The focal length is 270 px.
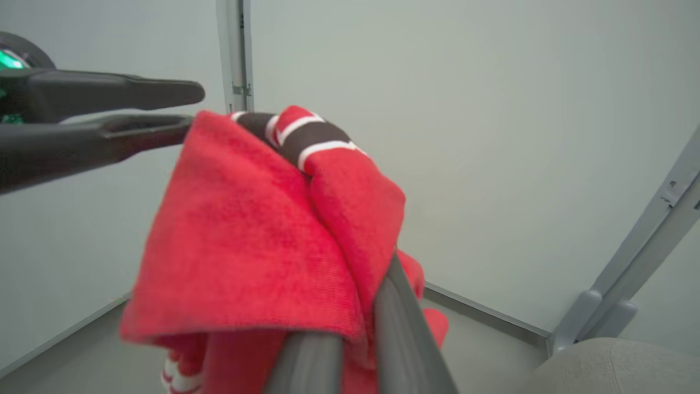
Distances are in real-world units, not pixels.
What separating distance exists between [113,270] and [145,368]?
0.23 meters

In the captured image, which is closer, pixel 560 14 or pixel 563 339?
pixel 560 14

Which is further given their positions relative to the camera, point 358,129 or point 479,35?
point 358,129

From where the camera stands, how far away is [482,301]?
0.73 metres

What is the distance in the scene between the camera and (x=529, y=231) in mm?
605

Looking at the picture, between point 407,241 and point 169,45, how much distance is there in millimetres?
721

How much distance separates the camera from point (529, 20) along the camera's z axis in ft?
1.49

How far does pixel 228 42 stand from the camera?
0.66 metres

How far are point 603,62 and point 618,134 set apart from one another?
131 millimetres

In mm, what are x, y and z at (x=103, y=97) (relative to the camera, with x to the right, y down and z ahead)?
(-123, -58, 128)

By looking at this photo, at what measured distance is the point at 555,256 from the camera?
1.961 ft

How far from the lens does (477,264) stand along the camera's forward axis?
69.3 cm

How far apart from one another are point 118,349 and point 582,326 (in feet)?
3.61

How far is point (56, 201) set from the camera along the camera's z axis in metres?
0.46

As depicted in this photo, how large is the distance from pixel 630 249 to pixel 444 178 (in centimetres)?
40.2

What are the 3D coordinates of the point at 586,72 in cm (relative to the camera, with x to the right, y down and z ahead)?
(41.2, -24.8, 45.3)

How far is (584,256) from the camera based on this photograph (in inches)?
22.49

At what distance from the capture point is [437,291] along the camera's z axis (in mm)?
783

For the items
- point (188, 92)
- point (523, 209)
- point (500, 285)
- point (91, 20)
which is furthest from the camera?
point (500, 285)

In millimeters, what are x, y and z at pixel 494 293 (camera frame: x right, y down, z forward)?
(377, 208, 704)

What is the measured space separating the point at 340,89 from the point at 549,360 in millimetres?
704

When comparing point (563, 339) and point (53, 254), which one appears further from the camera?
point (563, 339)

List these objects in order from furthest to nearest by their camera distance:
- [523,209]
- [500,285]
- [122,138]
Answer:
[500,285] → [523,209] → [122,138]
